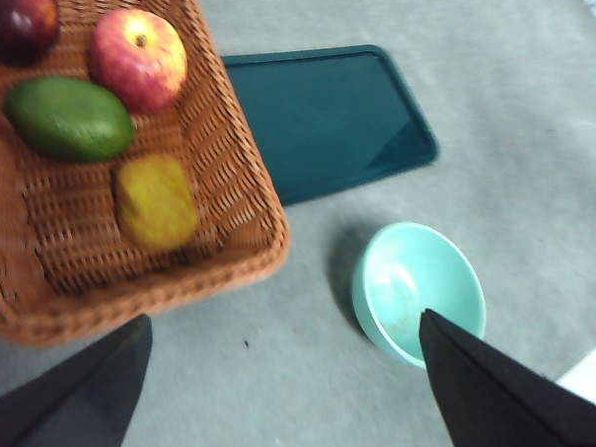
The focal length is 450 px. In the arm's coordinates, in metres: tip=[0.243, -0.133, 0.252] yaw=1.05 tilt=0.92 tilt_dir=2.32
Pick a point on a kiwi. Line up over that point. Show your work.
Kiwi: at (154, 201)
Where the gripper would land: (169, 411)
Error right in the picture: about -0.035 m
Error up in the picture: about 0.127 m
Picture right, in the arm's axes = (cos(yaw), sin(yaw)) = (cos(1.05), sin(1.05)) = (0.498, 0.867)
Picture up, in the arm's axes = (-sin(yaw), cos(yaw)) = (-0.867, 0.498)
Move = error right * picture right + error up * picture up = -0.035 * (0.498, 0.867) + 0.127 * (-0.867, 0.498) = (-0.128, 0.033) m
Goal = tip + move = (0.243, -0.133) + (-0.128, 0.033) = (0.115, -0.100) m
Distance to move = sqrt((-0.128)^2 + 0.033^2) = 0.132 m
Lined up before moving (within 0.02 m)? 0.132 >= 0.02, so no
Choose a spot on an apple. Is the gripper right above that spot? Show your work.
Apple: at (139, 57)
Where the gripper would land: (169, 411)
Error right in the picture: about -0.061 m
Error up in the picture: about 0.225 m
Picture right, in the arm's axes = (cos(yaw), sin(yaw)) = (cos(1.05), sin(1.05)) = (0.498, 0.867)
Picture up, in the arm's axes = (-sin(yaw), cos(yaw)) = (-0.867, 0.498)
Move = error right * picture right + error up * picture up = -0.061 * (0.498, 0.867) + 0.225 * (-0.867, 0.498) = (-0.225, 0.059) m
Goal = tip + move = (0.243, -0.133) + (-0.225, 0.059) = (0.018, -0.074) m
Distance to move = sqrt((-0.225)^2 + 0.059^2) = 0.233 m
Lined up (within 0.02 m)? 0.233 >= 0.02, so no
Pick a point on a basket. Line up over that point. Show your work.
Basket: at (252, 168)
Where the gripper would land: (169, 411)
Error right in the picture: about 0.032 m
Error up in the picture: about 0.166 m
Picture right, in the arm's axes = (cos(yaw), sin(yaw)) = (cos(1.05), sin(1.05)) = (0.498, 0.867)
Picture up, in the arm's axes = (-sin(yaw), cos(yaw)) = (-0.867, 0.498)
Move = error right * picture right + error up * picture up = 0.032 * (0.498, 0.867) + 0.166 * (-0.867, 0.498) = (-0.128, 0.110) m
Goal = tip + move = (0.243, -0.133) + (-0.128, 0.110) = (0.115, -0.023) m
Distance to move = sqrt((-0.128)^2 + 0.110^2) = 0.169 m
Lined up before moving (within 0.02 m)? 0.169 >= 0.02, so no
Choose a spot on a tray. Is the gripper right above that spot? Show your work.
Tray: at (330, 117)
Where the gripper would land: (169, 411)
Error right in the picture: about 0.130 m
Error up in the picture: about 0.289 m
Picture right, in the arm's axes = (cos(yaw), sin(yaw)) = (cos(1.05), sin(1.05)) = (0.498, 0.867)
Picture up, in the arm's axes = (-sin(yaw), cos(yaw)) = (-0.867, 0.498)
Move = error right * picture right + error up * picture up = 0.130 * (0.498, 0.867) + 0.289 * (-0.867, 0.498) = (-0.186, 0.257) m
Goal = tip + move = (0.243, -0.133) + (-0.186, 0.257) = (0.057, 0.124) m
Distance to move = sqrt((-0.186)^2 + 0.257^2) = 0.317 m
Lined up (within 0.02 m)? 0.317 >= 0.02, so no
